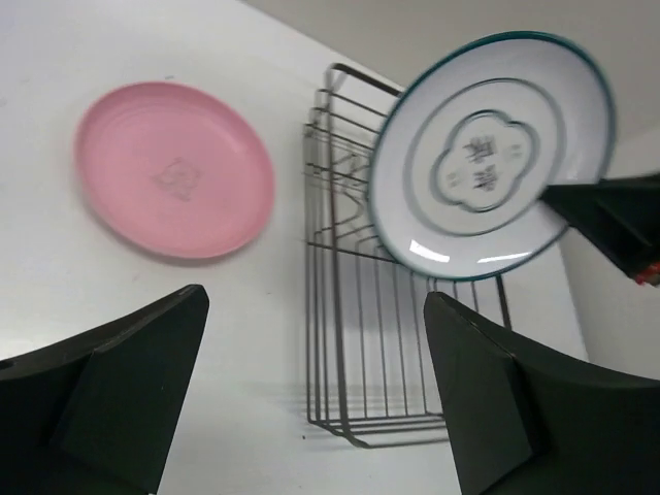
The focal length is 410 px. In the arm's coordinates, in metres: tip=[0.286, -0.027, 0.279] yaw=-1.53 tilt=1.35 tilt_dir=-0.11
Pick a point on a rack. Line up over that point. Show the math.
Rack: pixel (340, 351)
Going straight down, the gripper lands at: (154, 373)
Gap right in the picture ≈ 0.177 m
Gap up in the picture ≈ 0.035 m
Picture right, in the arm's axes = (cos(yaw), sin(yaw)) = (cos(-1.53), sin(-1.53)) = (0.041, -0.999)
Picture up, in the arm's axes = (-sin(yaw), cos(yaw)) = (0.999, 0.041)
Move = gap right × picture right + gap up × picture up = 0.177 × (0.041, -0.999) + 0.035 × (0.999, 0.041) = (0.042, -0.175) m
Target = tip + move = (0.286, -0.027) + (0.042, -0.175) = (0.328, -0.202) m
Distance to move = √(0.042² + (-0.175)²) = 0.180 m
Lined up already (within 0.02 m)? 0.180 ≥ 0.02, so no
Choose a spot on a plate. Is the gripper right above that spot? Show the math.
Plate: pixel (490, 155)
Going straight down, the gripper lands at: (154, 373)
Gap right in the picture ≈ 0.150 m
Gap up in the picture ≈ 0.136 m
Picture right, in the arm's axes = (cos(yaw), sin(yaw)) = (cos(-1.53), sin(-1.53)) = (0.041, -0.999)
Picture up, in the arm's axes = (-sin(yaw), cos(yaw)) = (0.999, 0.041)
Move = gap right × picture right + gap up × picture up = 0.150 × (0.041, -0.999) + 0.136 × (0.999, 0.041) = (0.142, -0.144) m
Target = tip + move = (0.286, -0.027) + (0.142, -0.144) = (0.428, -0.171) m
Distance to move = √(0.142² + (-0.144)²) = 0.202 m
Lined up (within 0.02 m)? 0.202 ≥ 0.02, so no
